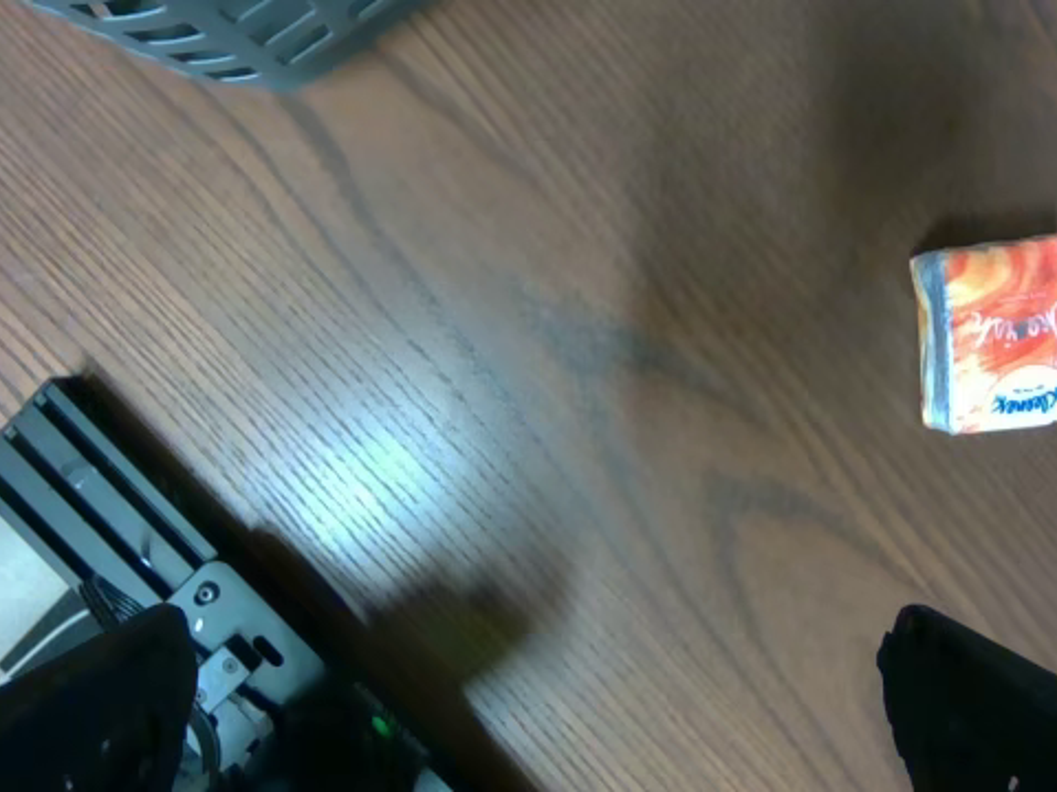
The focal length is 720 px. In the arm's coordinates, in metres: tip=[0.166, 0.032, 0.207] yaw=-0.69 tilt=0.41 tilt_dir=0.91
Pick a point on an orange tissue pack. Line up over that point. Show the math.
Orange tissue pack: at (994, 287)
Where the gripper would land: (536, 448)
Offset right in the picture: about 0.173 m
Offset up in the picture: about 0.069 m
Picture right, in the arm's axes = (cos(yaw), sin(yaw)) = (cos(-0.69), sin(-0.69)) = (0.771, -0.637)
Picture up, in the arm's axes = (-sin(yaw), cos(yaw)) = (0.637, 0.771)
Move = offset right * picture right + offset up * picture up = 0.173 * (0.771, -0.637) + 0.069 * (0.637, 0.771) = (0.177, -0.057) m
Goal = tip + move = (0.166, 0.032) + (0.177, -0.057) = (0.343, -0.025) m
Length of the move = sqrt(0.177^2 + (-0.057)^2) = 0.186 m
Lined up before the move (within 0.02 m)? 0.186 >= 0.02, so no
